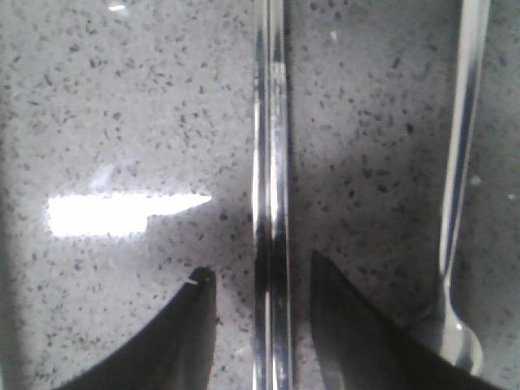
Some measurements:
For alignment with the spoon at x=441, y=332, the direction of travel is right.
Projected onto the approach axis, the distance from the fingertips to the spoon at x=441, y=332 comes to 0.5 in.
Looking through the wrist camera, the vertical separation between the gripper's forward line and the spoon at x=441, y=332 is 0.9 in down.
